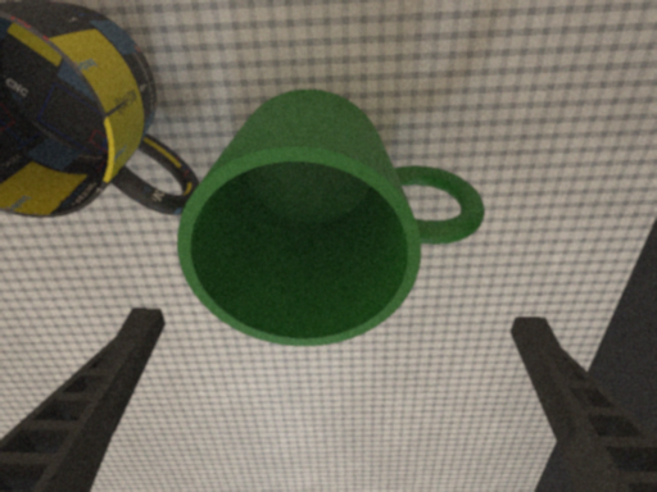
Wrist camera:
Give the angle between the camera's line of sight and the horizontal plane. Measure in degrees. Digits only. 56
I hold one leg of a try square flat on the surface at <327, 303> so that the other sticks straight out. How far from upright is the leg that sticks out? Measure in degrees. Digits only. 88
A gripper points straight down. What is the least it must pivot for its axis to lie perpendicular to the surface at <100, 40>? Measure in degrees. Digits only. 85
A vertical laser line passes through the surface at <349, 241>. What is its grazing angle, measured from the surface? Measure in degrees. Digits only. 3
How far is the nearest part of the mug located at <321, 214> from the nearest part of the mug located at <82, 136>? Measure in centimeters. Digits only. 0.9
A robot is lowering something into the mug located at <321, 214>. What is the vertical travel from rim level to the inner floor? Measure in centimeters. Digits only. 9.1
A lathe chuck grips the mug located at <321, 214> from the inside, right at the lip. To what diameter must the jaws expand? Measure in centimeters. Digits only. 8.2
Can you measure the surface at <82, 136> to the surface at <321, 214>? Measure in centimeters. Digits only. 13.4
